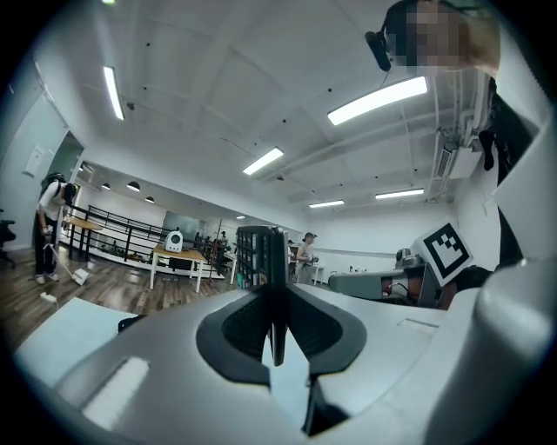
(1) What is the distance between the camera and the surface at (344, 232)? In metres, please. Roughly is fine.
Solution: 4.54
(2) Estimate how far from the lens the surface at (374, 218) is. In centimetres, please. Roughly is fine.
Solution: 385
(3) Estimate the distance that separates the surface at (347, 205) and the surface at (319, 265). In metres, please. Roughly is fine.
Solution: 2.57
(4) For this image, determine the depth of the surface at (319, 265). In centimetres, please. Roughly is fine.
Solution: 496
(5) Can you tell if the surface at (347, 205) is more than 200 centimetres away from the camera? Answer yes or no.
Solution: Yes
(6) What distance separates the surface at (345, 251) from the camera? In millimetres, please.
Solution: 4366
